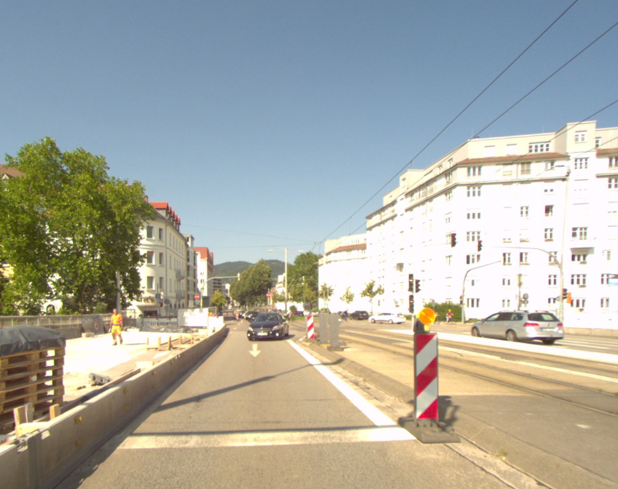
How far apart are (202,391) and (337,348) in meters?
5.95

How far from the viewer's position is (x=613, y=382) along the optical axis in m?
8.35

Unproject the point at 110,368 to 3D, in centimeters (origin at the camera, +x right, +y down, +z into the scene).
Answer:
(-629, 383, 1066)

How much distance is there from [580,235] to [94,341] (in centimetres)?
5494

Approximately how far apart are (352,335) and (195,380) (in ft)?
45.5

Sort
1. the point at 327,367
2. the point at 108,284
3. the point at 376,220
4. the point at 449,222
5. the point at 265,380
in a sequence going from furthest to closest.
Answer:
the point at 376,220 > the point at 449,222 > the point at 108,284 > the point at 327,367 > the point at 265,380

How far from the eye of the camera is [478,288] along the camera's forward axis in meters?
51.3

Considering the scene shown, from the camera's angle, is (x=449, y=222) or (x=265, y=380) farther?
(x=449, y=222)

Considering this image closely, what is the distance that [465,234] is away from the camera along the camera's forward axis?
52.2m

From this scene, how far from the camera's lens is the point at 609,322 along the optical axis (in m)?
24.2

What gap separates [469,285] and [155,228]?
41.7 meters

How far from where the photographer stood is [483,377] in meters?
8.43

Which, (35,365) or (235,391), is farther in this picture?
(235,391)

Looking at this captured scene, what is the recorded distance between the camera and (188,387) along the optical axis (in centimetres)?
762

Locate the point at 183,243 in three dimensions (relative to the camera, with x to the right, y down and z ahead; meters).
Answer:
(-22.62, -0.22, 65.35)

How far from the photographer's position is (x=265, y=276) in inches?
2410

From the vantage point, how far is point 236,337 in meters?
22.2

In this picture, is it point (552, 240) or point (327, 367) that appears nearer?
point (327, 367)

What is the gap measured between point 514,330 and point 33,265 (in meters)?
33.7

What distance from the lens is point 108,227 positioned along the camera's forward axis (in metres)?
28.8

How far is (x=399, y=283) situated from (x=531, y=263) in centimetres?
2000

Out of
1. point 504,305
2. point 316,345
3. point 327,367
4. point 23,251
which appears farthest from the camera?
point 504,305

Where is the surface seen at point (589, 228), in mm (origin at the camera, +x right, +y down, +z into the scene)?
(32642, -1284, 51707)
